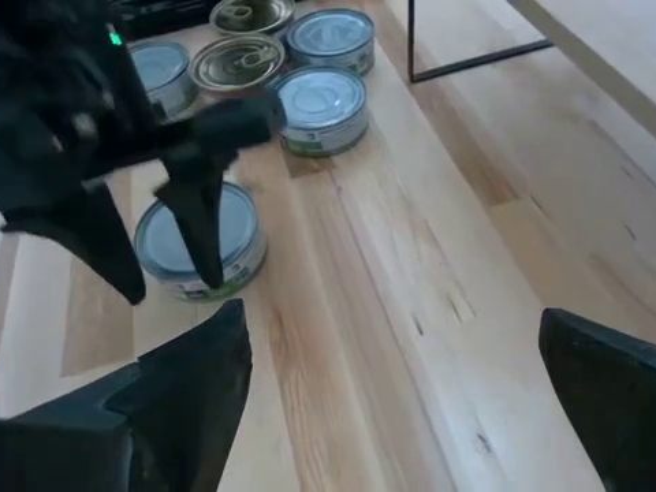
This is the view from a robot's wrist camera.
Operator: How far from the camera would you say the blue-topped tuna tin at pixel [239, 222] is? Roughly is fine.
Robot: 31 centimetres.
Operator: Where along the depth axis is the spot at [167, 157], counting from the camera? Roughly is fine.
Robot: 22 centimetres.
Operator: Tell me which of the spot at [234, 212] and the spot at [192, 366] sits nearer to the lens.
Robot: The spot at [192, 366].
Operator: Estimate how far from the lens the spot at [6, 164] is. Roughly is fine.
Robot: 17 centimetres.
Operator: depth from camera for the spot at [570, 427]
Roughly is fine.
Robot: 23 centimetres.
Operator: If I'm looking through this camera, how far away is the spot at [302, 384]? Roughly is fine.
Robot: 27 centimetres.
